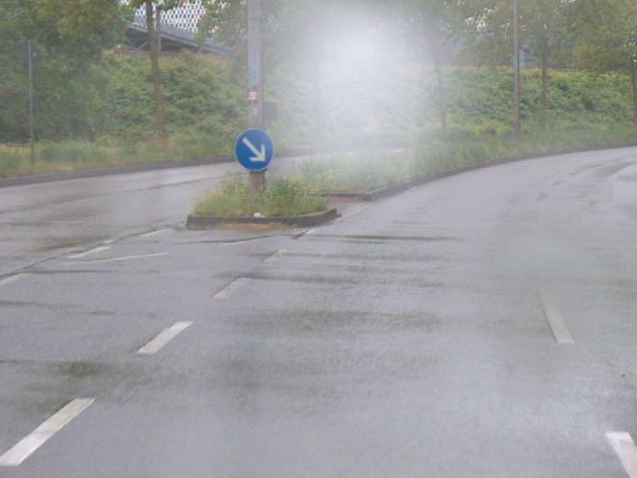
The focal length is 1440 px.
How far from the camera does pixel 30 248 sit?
15943 millimetres

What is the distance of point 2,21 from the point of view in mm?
67294

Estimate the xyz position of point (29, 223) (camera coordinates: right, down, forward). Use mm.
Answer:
(-3916, -209, 19870)

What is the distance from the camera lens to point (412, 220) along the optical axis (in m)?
21.1

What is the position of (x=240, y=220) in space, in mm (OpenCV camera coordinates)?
(-1073, -245, 20030)

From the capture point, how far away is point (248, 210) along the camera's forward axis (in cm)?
2045

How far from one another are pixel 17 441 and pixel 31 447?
6.4 inches

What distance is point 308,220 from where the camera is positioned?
802 inches

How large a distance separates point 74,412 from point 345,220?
13.5 metres

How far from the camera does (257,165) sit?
21.0 meters

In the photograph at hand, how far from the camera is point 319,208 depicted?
837 inches

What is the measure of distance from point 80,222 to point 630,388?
13.0 m

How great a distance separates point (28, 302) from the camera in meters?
11.4

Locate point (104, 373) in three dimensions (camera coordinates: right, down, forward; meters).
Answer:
(-1.23, 0.73, 8.51)

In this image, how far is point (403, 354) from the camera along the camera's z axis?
366 inches
